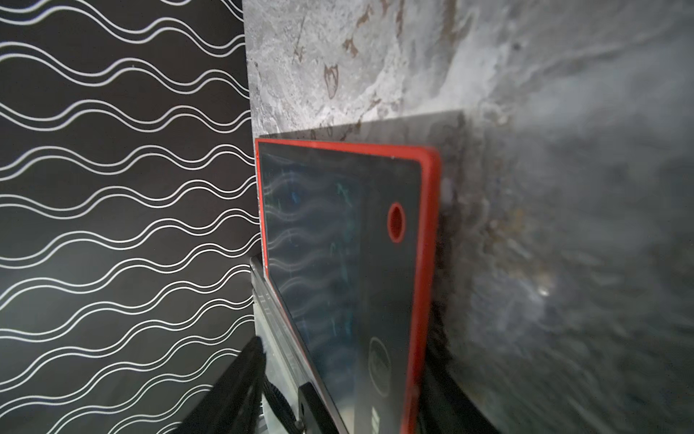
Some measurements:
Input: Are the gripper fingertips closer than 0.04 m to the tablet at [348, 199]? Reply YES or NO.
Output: NO.
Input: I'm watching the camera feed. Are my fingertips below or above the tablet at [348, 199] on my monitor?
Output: Below.
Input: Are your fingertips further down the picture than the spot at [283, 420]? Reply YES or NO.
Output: NO.
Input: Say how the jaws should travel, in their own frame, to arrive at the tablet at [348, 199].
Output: Right 0.003 m / up 0.047 m / forward 0.030 m.
